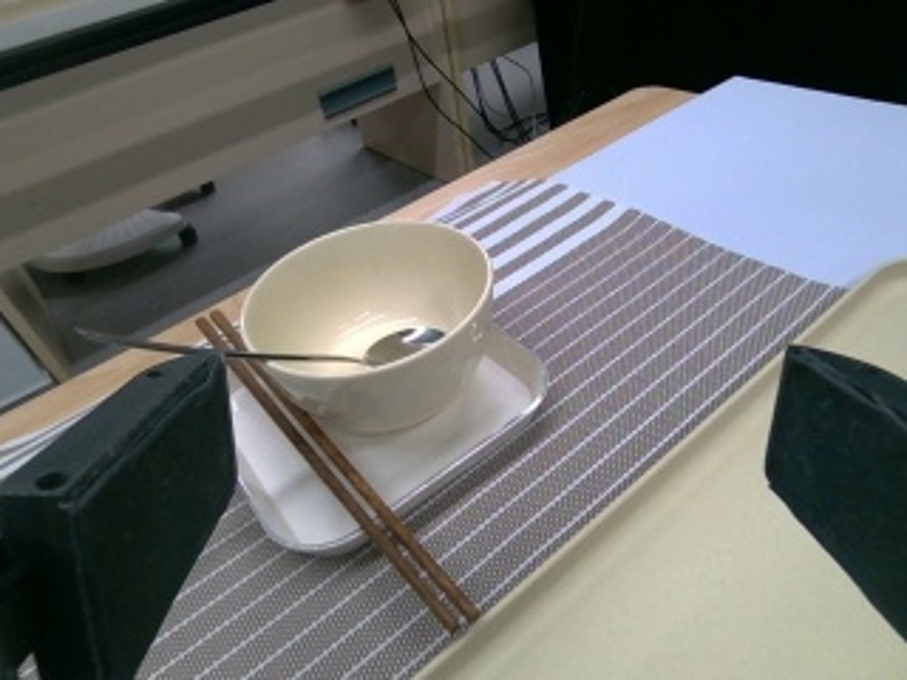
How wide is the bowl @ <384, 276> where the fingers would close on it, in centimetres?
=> 11.5 centimetres, roughly.
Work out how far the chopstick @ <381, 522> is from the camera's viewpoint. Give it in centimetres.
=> 25.6 centimetres, roughly.
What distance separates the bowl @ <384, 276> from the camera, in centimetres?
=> About 34.1 centimetres from the camera.
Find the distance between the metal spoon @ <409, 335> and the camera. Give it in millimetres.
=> Maybe 336 millimetres.
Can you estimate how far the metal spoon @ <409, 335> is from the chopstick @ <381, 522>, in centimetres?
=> Estimated: 11.2 centimetres.
